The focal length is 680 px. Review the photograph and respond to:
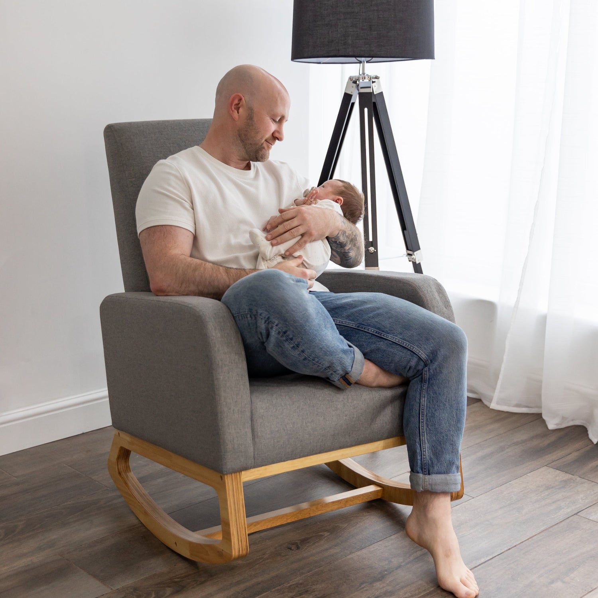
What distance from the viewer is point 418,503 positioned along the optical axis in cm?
151

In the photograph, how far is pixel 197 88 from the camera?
2486mm

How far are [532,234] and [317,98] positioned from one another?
1252 mm

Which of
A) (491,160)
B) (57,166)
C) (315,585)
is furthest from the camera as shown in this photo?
(491,160)

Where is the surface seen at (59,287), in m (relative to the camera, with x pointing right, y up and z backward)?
(-0.79, 0.04, -2.25)

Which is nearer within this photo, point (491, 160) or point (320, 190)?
point (320, 190)

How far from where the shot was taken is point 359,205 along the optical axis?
6.41 ft

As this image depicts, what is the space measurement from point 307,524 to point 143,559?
1.33 ft

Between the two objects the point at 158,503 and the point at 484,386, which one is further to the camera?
the point at 484,386

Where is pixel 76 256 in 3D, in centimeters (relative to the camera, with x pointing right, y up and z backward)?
(-74, 14, -228)

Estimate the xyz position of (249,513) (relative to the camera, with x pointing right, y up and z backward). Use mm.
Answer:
(-128, -555, -1769)

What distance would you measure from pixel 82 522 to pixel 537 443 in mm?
1419

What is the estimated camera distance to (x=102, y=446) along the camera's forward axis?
222cm

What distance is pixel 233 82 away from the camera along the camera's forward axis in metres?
1.77

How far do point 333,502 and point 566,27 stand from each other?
1.73 meters

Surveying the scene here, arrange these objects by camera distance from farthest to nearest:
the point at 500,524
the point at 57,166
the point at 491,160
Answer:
the point at 491,160
the point at 57,166
the point at 500,524

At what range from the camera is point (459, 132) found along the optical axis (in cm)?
269

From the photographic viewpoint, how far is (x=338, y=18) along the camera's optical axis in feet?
7.02

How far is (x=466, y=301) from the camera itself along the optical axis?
9.08 feet

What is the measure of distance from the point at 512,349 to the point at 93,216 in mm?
1550

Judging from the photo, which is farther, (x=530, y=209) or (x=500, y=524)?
(x=530, y=209)

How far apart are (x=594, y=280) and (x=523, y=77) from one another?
2.48 ft

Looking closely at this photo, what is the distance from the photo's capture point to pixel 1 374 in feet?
7.05
